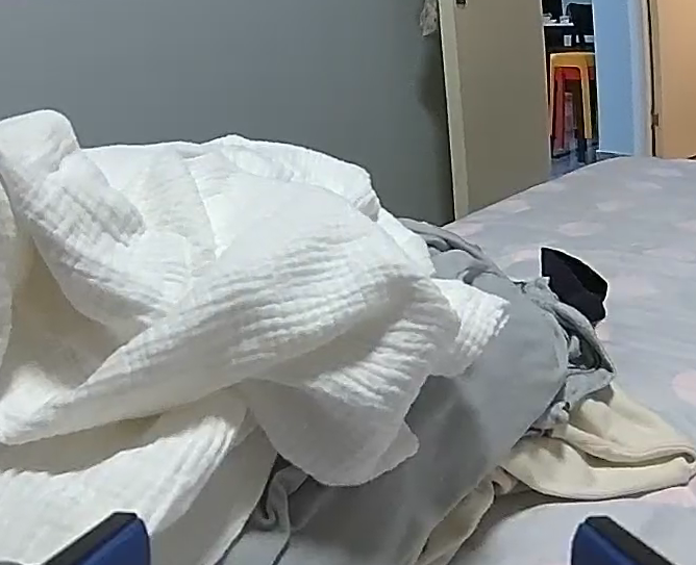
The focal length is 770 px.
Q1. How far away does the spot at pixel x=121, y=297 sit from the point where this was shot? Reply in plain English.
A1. From where the picture was taken, the spot at pixel x=121, y=297 is about 32.6 cm away.

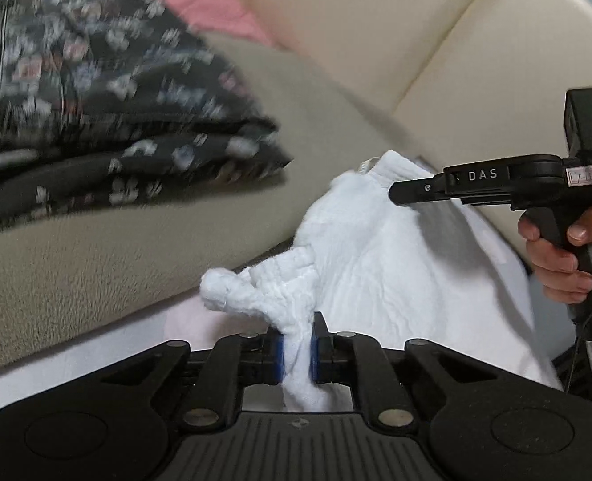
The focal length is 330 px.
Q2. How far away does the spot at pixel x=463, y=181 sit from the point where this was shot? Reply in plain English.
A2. From where the picture was taken, the spot at pixel x=463, y=181 is about 20.5 cm away.

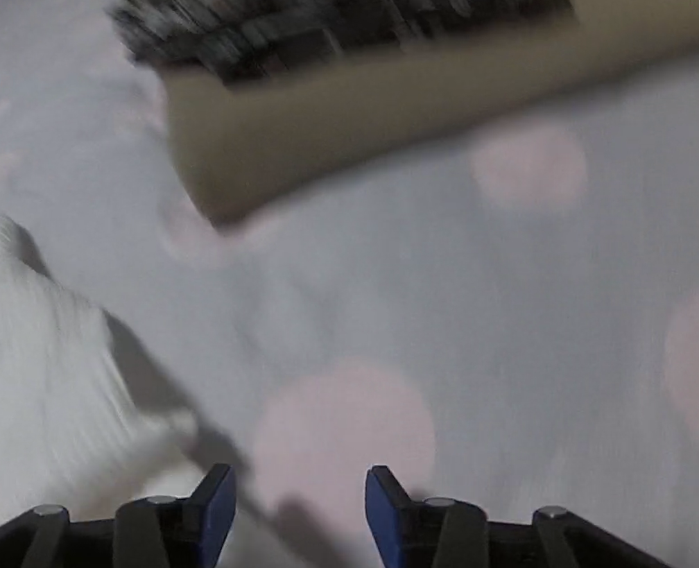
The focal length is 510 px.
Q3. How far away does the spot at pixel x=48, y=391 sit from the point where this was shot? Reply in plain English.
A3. From where the picture was taken, the spot at pixel x=48, y=391 is about 21.9 cm away.

